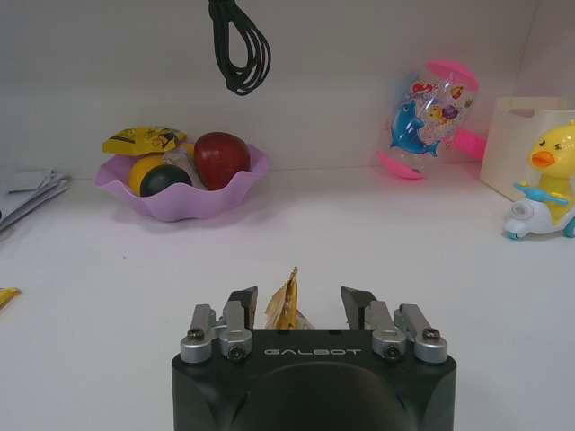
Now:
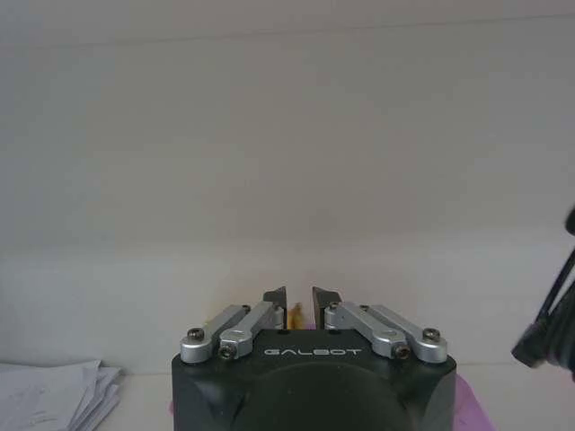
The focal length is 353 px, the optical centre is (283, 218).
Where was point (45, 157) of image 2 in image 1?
out of view
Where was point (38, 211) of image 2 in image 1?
out of view
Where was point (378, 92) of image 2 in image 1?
out of view
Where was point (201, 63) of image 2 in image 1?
out of view
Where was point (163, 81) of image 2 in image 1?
out of view
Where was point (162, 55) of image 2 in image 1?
out of view
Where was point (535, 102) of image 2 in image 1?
out of view
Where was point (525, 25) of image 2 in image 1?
out of view
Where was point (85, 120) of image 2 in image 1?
out of view
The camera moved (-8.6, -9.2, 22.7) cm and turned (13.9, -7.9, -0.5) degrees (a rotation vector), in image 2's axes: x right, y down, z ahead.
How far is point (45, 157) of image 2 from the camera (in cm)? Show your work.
Same point in image 1: out of view, so can't triangulate
Estimated depth ≈ 36.8 cm
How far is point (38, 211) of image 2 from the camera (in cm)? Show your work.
Same point in image 1: out of view, so can't triangulate
Estimated depth ≈ 38.5 cm
